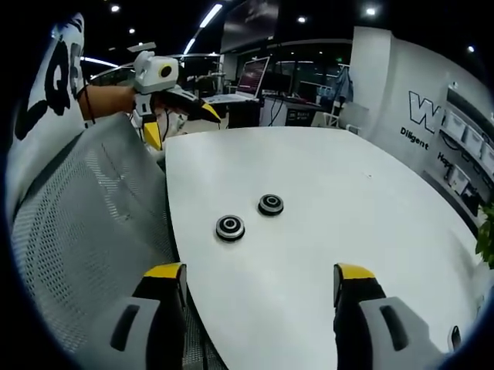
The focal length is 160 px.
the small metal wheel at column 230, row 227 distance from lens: 23 cm
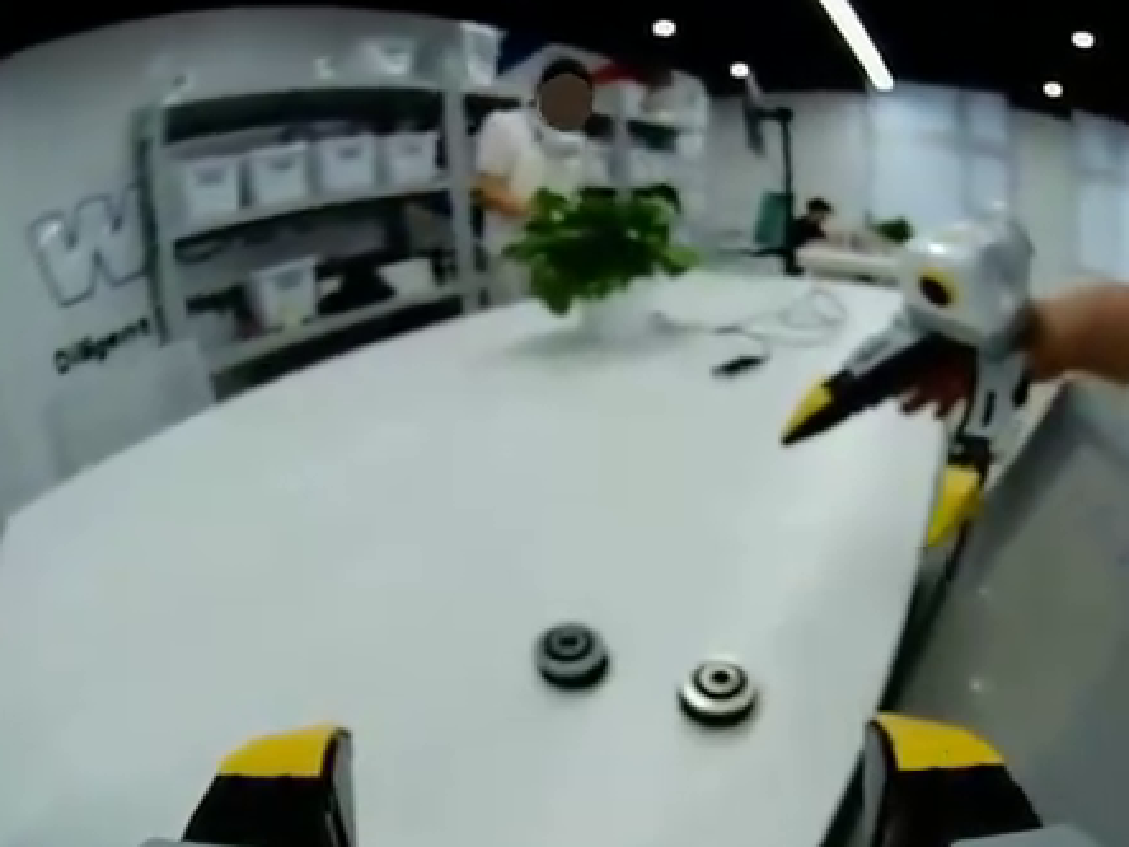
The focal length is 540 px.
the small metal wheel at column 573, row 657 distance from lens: 30 cm
